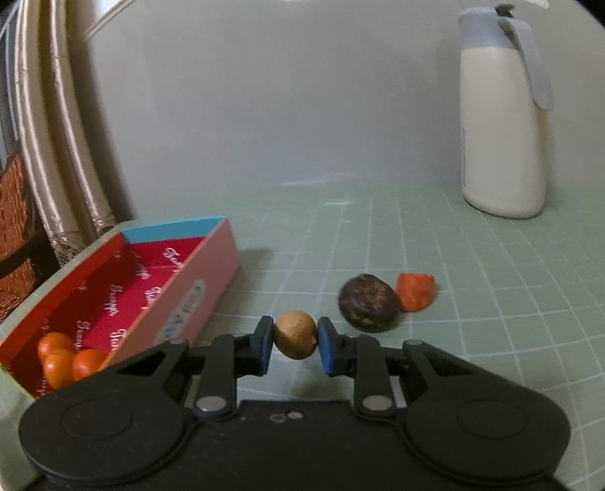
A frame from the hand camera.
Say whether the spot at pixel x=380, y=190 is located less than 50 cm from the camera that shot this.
Yes.
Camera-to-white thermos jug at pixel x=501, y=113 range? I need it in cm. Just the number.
21.7
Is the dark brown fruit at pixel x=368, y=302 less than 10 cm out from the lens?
No.
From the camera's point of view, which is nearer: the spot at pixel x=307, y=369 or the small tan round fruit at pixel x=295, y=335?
small tan round fruit at pixel x=295, y=335
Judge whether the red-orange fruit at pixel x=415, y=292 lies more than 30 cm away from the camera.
No.
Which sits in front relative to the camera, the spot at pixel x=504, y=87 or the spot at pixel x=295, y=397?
spot at pixel x=295, y=397
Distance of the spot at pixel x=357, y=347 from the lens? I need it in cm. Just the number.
8.7
